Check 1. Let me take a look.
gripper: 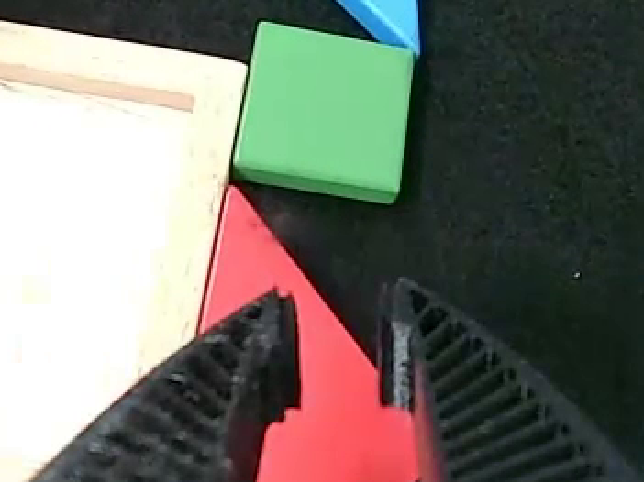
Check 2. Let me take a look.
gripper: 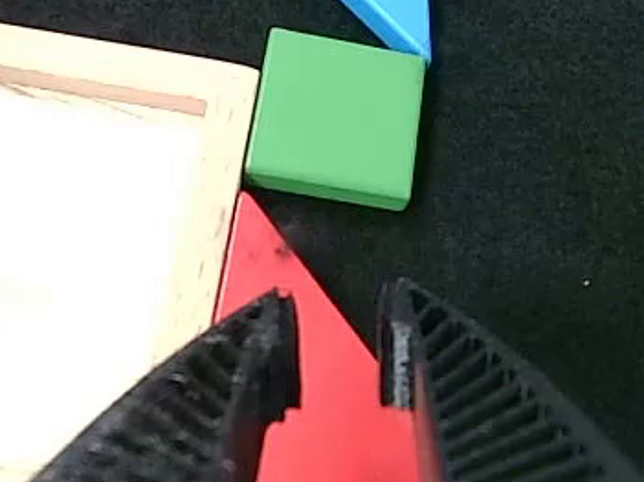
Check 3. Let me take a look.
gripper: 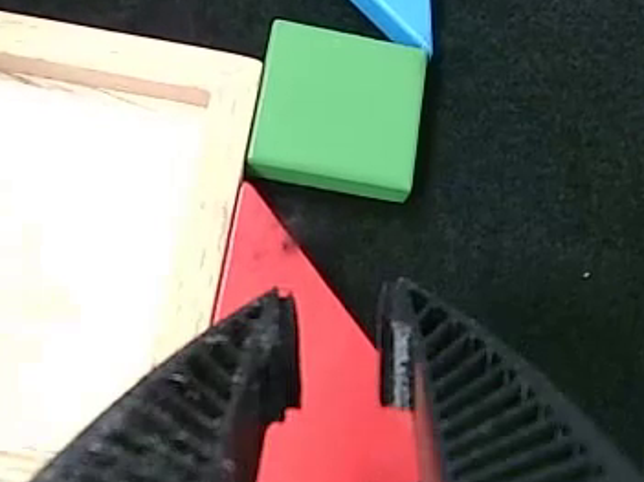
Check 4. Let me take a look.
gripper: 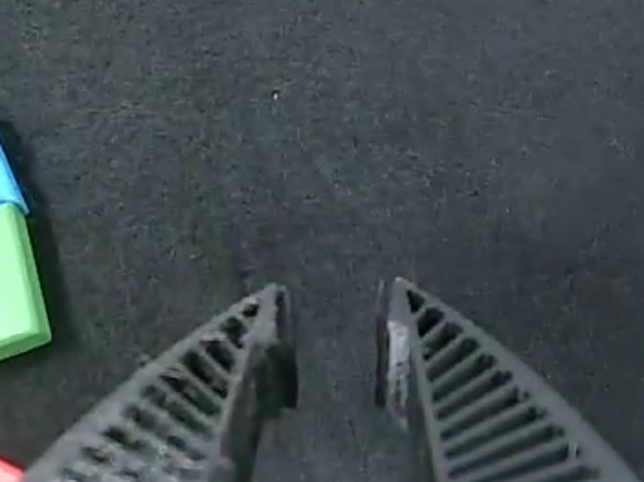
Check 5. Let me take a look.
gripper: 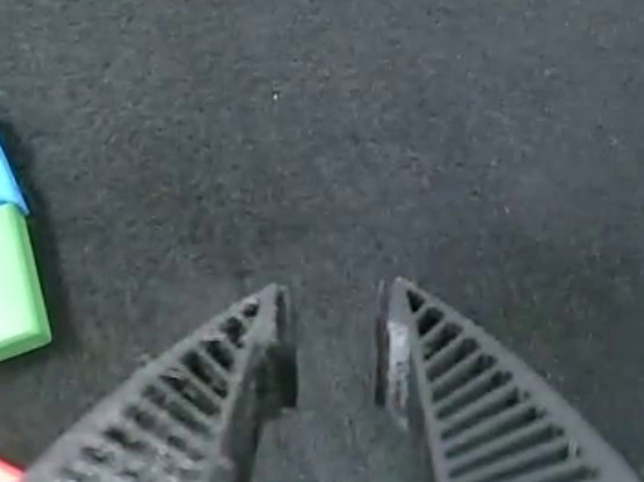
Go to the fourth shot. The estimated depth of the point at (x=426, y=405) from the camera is 10.5 cm.
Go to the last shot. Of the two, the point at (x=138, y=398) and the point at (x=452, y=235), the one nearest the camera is the point at (x=138, y=398).
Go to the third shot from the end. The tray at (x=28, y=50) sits 17.8 cm from the camera.
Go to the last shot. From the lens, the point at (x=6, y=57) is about 22.9 cm away.
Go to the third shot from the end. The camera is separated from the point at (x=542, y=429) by 10.0 cm.
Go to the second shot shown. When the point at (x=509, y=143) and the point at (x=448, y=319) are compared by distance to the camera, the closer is the point at (x=448, y=319).
